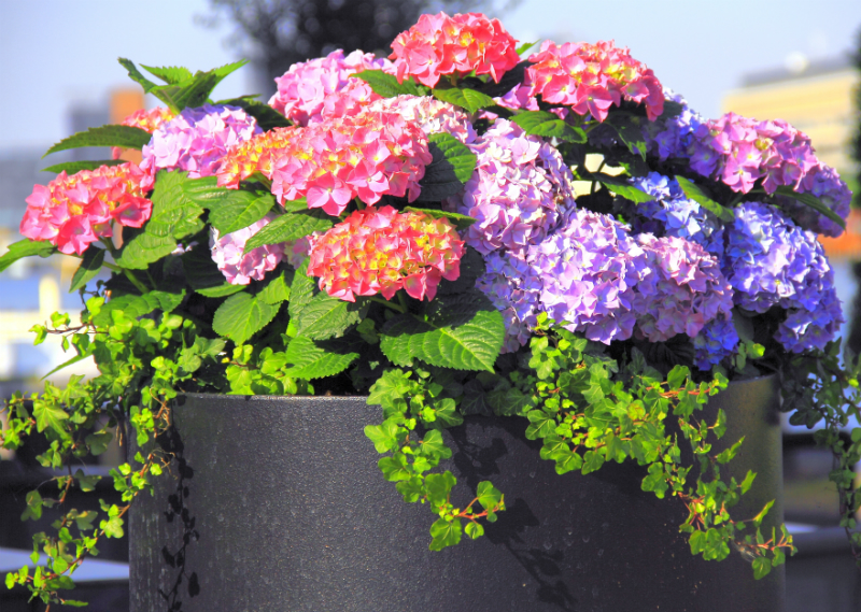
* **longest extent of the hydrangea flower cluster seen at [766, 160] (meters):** 0.207
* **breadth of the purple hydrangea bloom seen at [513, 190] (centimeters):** 12.2
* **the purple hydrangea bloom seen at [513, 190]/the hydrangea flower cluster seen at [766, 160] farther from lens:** hydrangea flower cluster
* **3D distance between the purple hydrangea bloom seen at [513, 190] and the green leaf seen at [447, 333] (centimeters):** 16.7
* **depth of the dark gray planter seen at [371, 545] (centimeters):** 111.6
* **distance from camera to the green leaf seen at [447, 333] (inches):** 45.3
